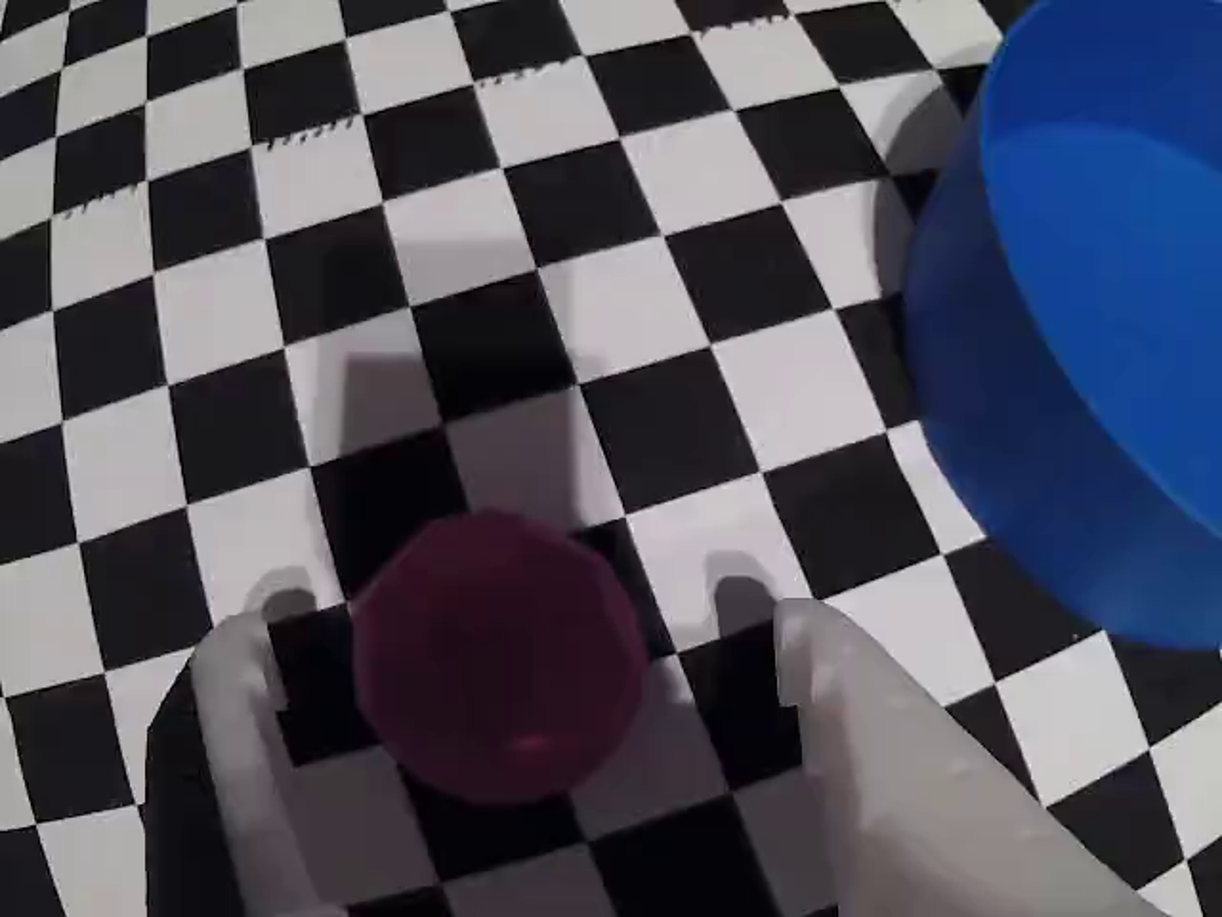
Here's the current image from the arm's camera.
teleop here, will the pink ball near (499,648) fit between the pads at 0.05 m open?
A) Yes B) No
Answer: A
